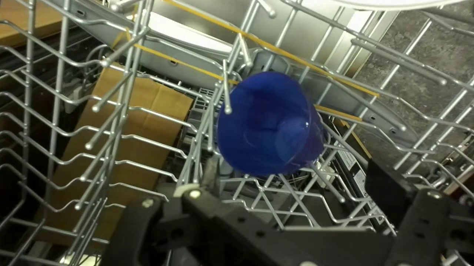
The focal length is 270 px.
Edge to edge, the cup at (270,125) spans 7.5 centimeters.
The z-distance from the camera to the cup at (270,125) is 22.0 centimeters.
